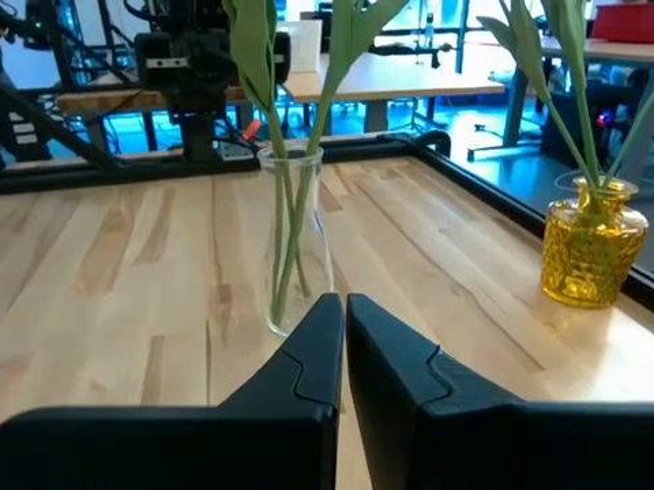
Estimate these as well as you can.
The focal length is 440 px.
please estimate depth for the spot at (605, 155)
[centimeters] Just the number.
323.5
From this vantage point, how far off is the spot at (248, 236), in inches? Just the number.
20.2
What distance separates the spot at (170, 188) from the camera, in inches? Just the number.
26.3
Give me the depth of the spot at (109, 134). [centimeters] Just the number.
169.4
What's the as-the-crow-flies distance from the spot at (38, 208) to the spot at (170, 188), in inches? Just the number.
7.2
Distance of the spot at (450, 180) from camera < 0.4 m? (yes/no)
No.
